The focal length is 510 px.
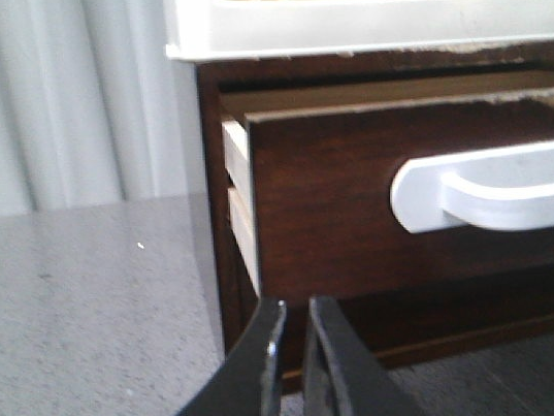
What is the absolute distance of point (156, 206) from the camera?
0.743 meters

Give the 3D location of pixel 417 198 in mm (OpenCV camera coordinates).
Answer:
(55, -4, 197)

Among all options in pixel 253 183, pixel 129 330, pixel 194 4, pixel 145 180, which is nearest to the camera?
pixel 253 183

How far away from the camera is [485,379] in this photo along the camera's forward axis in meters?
0.331

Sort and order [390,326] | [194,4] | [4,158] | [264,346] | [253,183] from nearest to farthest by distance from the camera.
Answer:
[264,346] < [253,183] < [194,4] < [390,326] < [4,158]

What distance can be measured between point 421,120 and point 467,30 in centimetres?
14.2

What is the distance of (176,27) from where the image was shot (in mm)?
285

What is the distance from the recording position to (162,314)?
0.445 meters

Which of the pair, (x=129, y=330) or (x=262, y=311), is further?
(x=129, y=330)

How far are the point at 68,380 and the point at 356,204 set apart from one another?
0.895 feet

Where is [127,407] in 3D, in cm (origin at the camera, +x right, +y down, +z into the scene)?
(-9.5, 12.6, 33.5)

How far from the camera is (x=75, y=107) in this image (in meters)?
0.731

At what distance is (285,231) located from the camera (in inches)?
7.68

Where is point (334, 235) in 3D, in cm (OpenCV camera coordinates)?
(2.3, 1.1, 19.9)

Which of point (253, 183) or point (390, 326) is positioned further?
point (390, 326)

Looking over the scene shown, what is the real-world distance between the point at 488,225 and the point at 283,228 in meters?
0.075

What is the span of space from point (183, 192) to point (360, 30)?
561 millimetres

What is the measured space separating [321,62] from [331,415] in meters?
0.231

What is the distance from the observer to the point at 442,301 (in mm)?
338

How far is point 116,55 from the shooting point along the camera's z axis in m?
0.746

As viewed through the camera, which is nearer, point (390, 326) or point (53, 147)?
point (390, 326)

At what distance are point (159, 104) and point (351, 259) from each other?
61.9 centimetres

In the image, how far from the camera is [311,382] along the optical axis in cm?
9.7
